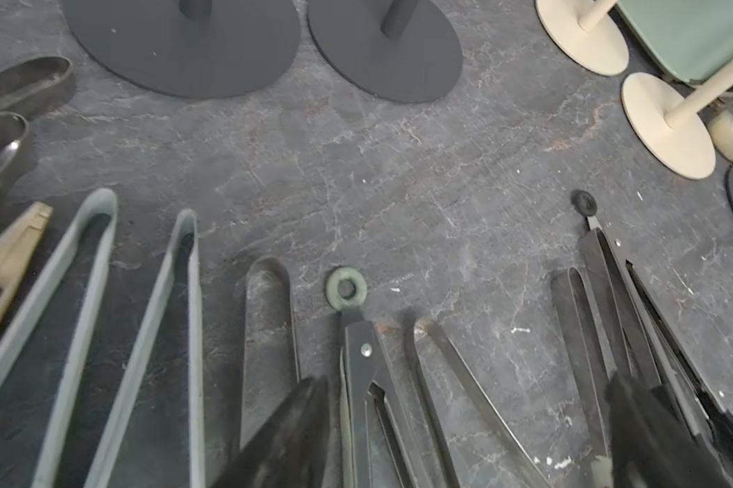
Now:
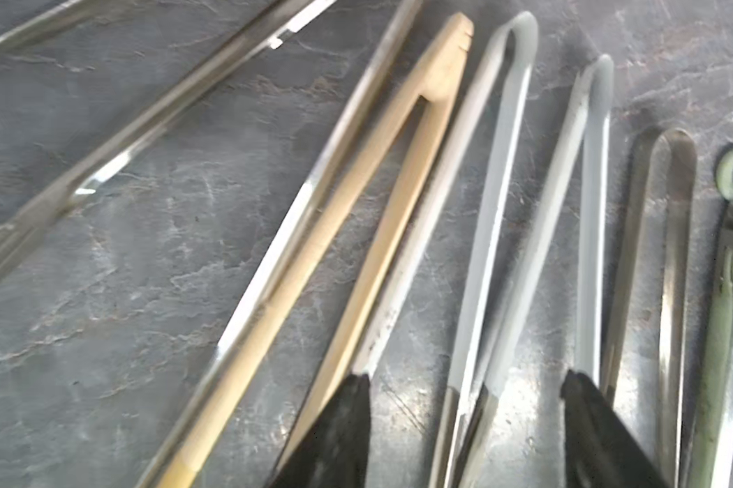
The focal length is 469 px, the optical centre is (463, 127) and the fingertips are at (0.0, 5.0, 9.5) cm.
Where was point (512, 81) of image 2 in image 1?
[100, 252]
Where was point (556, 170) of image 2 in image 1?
[145, 322]
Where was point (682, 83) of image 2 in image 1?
[284, 230]
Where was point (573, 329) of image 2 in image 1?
[180, 483]
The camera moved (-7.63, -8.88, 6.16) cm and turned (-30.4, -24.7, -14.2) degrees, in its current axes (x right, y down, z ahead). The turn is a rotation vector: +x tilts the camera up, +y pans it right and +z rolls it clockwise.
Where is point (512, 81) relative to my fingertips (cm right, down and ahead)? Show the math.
In image 1: (100, 252)
Lens distortion: small
Without the rotation = (100, 252) rotated by (30.4, 24.7, 14.2) degrees = (361, -61)
Shift in x = 361 - 512 = -151 px
Pixels from centre = 361 - 463 = -102 px
Depth = (focal length · move right - pixels from centre · move ahead) / shift = (469 · (-7.63) - (-102) · 6.16) / (-151) = (-3578.47 - (-628.32)) / (-151) = -2950.15 / (-151) = 19.5 cm
Right of the camera = (x - centre x) · depth / focal length = (512 - 463) · 19.5 / 469 = 2.0 cm
Down from the camera = (y - centre y) · depth / focal length = (81 - 127) · 19.5 / 469 = -1.9 cm
From the fingertips = (right, down, depth) - fingertips = (2.0, -1.9, 19.5) - (0.0, 5.0, 9.5) = (2.0, -6.9, 10.0) cm
Would closing now pinch that exact spot? no
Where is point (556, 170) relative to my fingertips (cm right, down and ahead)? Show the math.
In image 1: (145, 322)
Lens distortion: small
Without the rotation = (145, 322) rotated by (30.4, 24.7, 14.2) degrees = (390, 7)
Shift in x = 390 - 556 = -166 px
Pixels from centre = 390 - 463 = -73 px
Depth = (focal length · move right - pixels from centre · move ahead) / shift = (469 · (-7.63) - (-73) · 6.16) / (-166) = (-3578.47 - (-449.68)) / (-166) = -3128.79 / (-166) = 18.8 cm
Right of the camera = (x - centre x) · depth / focal length = (556 - 463) · 18.8 / 469 = 3.7 cm
Down from the camera = (y - centre y) · depth / focal length = (170 - 127) · 18.8 / 469 = 1.7 cm
From the fingertips = (right, down, depth) - fingertips = (3.7, 1.7, 18.8) - (0.0, 5.0, 9.5) = (3.7, -3.3, 9.3) cm
Would closing now pinch that exact spot? no
